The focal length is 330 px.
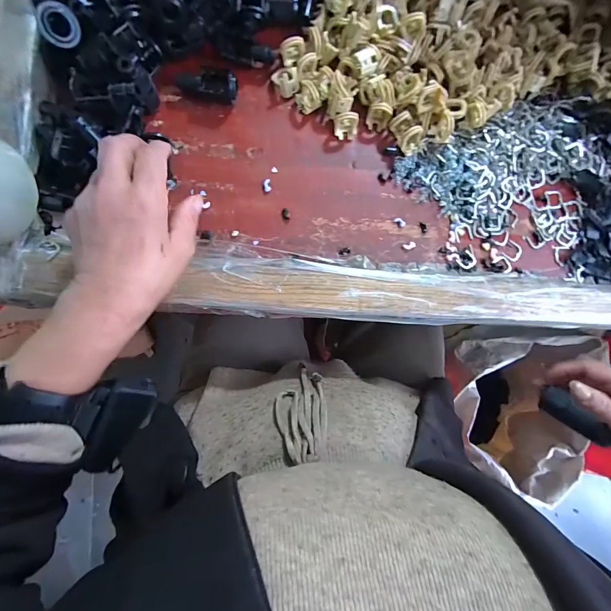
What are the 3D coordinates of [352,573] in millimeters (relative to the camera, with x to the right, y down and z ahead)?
(19, 110, 135)

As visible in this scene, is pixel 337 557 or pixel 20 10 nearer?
pixel 337 557

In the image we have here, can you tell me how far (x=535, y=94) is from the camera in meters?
0.335

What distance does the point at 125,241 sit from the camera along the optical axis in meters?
0.202

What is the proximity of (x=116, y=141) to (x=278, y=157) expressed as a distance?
0.146 metres

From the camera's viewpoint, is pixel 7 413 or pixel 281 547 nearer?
pixel 281 547

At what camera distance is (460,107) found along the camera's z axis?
317mm

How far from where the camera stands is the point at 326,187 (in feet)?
1.062

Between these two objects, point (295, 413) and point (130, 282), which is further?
point (295, 413)

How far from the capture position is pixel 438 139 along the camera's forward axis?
12.79 inches

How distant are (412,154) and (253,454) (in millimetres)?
315

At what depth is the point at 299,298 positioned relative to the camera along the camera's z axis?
0.301m

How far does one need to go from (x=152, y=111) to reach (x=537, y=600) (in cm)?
41.4

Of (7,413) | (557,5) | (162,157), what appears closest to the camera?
(7,413)

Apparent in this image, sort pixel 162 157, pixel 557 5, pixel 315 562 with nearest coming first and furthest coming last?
pixel 315 562
pixel 162 157
pixel 557 5

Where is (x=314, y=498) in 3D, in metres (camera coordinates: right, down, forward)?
(0.004, 0.095, 0.162)

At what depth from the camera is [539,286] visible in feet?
1.077

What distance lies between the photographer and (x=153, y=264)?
0.697ft

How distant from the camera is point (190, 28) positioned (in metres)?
0.289

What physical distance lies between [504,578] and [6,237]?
0.395 metres

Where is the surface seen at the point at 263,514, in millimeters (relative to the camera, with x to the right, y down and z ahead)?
(-19, 95, 150)

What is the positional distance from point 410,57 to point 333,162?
121 mm

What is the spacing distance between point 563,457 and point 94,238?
2.718 ft
